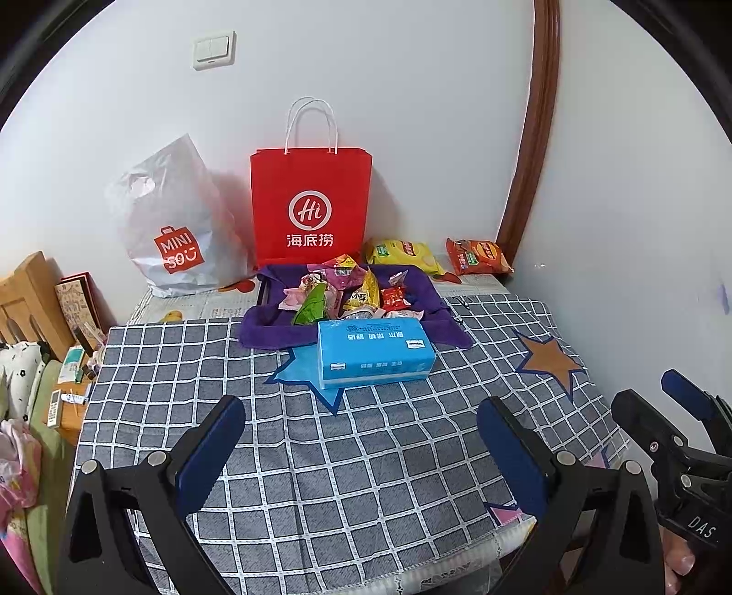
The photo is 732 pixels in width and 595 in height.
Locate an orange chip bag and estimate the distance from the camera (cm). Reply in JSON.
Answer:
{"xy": [478, 256], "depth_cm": 70.8}

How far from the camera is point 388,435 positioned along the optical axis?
33.0cm

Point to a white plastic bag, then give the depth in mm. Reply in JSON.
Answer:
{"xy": [174, 224], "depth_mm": 415}

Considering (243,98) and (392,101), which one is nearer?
(243,98)

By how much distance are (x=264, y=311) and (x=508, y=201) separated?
733 mm

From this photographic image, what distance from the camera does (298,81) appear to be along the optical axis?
41.6 cm

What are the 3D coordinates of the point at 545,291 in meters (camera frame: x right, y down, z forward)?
(0.511, -0.074, 0.657)

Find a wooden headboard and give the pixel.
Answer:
(28,298)

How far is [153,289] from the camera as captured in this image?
502 millimetres

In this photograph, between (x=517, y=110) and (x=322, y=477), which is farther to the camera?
(x=517, y=110)

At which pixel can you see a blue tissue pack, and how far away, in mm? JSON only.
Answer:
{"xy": [375, 353], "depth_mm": 367}

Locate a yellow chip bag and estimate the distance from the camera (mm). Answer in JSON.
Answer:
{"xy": [405, 254], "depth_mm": 656}

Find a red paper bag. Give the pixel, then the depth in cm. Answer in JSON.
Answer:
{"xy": [311, 206], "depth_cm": 51.5}

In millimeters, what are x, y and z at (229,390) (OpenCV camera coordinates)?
(-186, 101, 359)

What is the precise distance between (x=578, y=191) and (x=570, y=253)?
6.48 inches

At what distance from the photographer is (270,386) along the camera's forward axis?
37.2 centimetres

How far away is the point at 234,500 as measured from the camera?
239mm

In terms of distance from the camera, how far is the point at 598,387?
1.548 ft

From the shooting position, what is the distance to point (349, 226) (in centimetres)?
55.4

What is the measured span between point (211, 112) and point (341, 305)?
50.7 cm

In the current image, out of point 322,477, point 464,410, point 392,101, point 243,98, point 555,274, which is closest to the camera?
point 322,477

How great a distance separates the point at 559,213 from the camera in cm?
56.4

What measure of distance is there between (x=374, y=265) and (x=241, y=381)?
372mm
